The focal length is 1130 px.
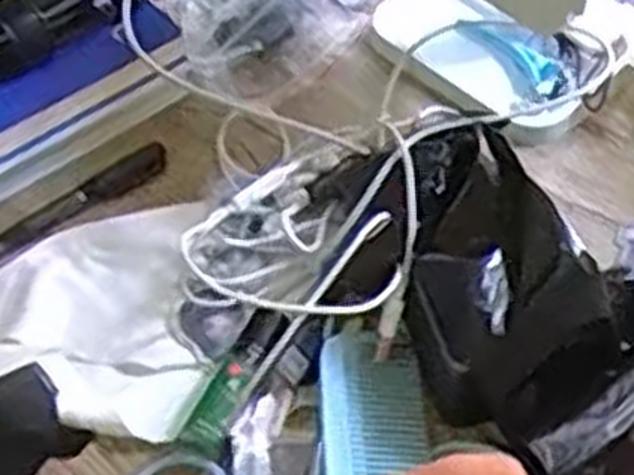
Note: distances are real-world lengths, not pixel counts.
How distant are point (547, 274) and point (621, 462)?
81 mm

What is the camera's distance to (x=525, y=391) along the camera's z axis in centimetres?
47.3

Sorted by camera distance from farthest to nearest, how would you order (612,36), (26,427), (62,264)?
(612,36)
(62,264)
(26,427)

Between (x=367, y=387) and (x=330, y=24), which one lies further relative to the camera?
(x=330, y=24)

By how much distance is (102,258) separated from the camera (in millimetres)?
573

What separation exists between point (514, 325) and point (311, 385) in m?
0.098

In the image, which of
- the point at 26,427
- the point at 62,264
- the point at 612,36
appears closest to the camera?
the point at 26,427

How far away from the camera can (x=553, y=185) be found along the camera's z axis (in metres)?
0.585

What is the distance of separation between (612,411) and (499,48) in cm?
25.0

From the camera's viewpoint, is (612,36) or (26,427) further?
(612,36)

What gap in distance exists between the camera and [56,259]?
0.566 metres

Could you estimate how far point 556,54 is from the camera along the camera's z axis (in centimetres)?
63.4

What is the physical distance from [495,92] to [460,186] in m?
0.150

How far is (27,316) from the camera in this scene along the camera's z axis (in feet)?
1.782

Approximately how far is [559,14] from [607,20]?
0.348 ft

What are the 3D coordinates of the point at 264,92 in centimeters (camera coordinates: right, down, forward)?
(-2.9, -8.2, 63.9)

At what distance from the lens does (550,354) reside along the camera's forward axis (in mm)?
472

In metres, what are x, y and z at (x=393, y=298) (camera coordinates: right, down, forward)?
(0.034, 0.026, 0.496)

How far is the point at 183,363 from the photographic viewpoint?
53.1cm

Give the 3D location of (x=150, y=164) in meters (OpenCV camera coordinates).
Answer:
(-0.086, -0.039, 0.604)

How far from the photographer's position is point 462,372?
468 millimetres

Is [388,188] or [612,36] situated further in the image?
[612,36]

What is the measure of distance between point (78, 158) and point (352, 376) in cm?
20.3
